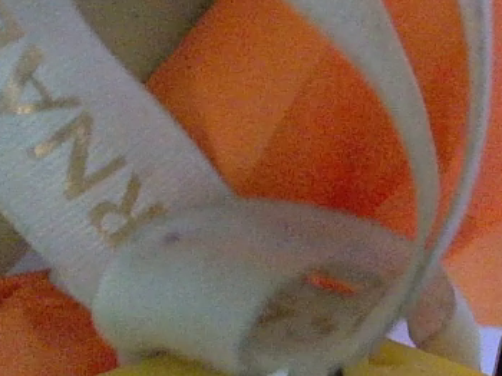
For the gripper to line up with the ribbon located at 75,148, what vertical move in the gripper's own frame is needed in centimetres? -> up 3.5
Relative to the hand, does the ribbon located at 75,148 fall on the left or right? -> left
